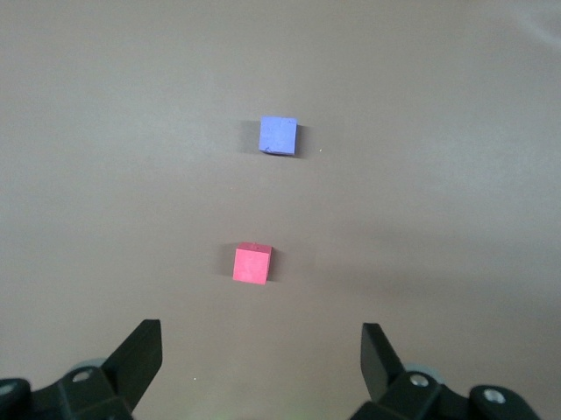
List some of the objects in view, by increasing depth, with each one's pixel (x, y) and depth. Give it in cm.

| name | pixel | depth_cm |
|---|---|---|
| blue cube | [278, 134] | 58.2 |
| pink cube | [252, 260] | 61.2 |

